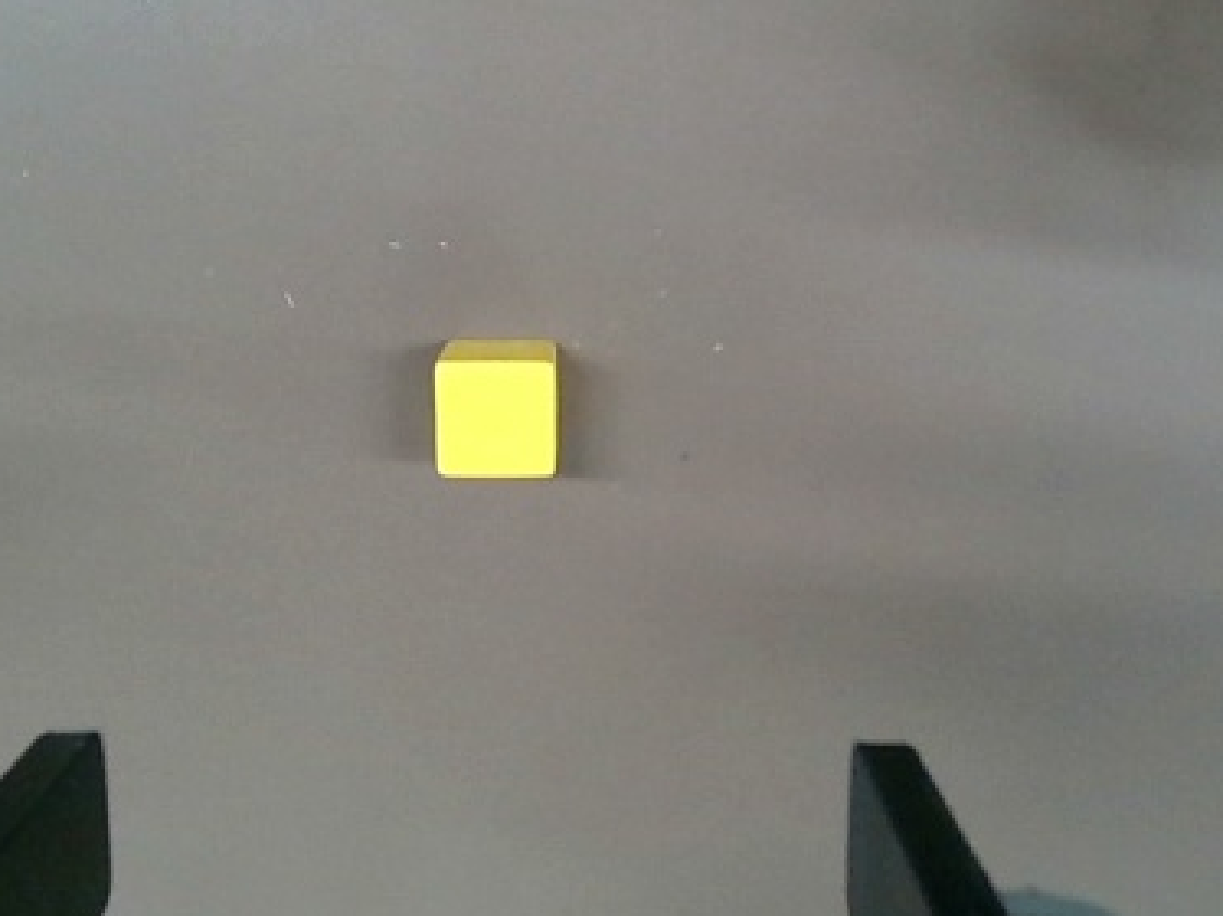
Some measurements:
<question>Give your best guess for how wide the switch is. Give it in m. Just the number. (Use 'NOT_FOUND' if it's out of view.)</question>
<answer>NOT_FOUND</answer>
<question>Tell me the distance from the viewpoint to the block. Give it in m. Just the number. (Use 'NOT_FOUND' if it's out of view.)</question>
<answer>0.522</answer>
